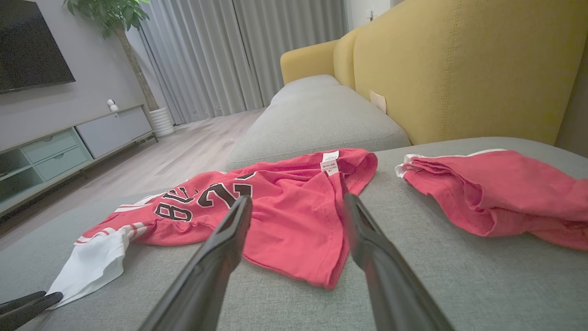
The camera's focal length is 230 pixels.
Say the depth of point [234, 57].
That's 3.40 m.
What is the range offset of point [278, 271] behind point [341, 305]?
0.03 m.
Work out how far point [74, 93] is from the camera's viewpoint.
Somewhere near 2.26 m.
At what distance from the camera does point [150, 54] appear?
It's 3.45 m away.
